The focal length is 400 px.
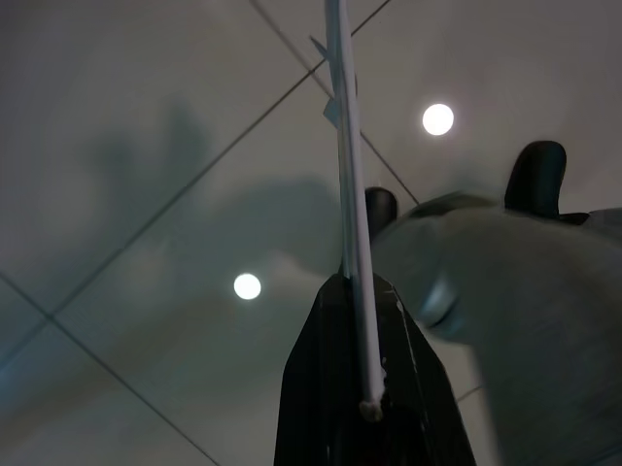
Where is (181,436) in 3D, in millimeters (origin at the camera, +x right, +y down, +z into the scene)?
(-253, 383, 743)

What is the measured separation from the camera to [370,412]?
64 millimetres

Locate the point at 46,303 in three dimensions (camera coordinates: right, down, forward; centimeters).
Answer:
(-45.1, 11.8, 66.1)

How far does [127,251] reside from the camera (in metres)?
0.652

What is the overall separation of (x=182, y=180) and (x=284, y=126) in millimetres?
178

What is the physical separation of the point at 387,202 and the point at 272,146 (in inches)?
7.92

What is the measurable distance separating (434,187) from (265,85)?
30.6cm

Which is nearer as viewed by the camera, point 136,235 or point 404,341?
point 404,341

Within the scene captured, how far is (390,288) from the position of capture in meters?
0.087

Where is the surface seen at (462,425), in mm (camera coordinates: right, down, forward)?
(24, 32, 65)

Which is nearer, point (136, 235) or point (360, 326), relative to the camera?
point (360, 326)

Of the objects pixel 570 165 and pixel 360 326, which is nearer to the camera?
pixel 360 326

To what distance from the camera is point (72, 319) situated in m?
0.681

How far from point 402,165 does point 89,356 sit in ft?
2.074

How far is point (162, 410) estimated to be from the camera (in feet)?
2.405

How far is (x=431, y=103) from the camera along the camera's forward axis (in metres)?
0.603

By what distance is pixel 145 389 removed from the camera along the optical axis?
72.5 centimetres

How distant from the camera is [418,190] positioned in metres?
0.644

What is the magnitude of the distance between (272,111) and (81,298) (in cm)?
45.3

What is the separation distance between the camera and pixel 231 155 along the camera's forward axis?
23.98 inches
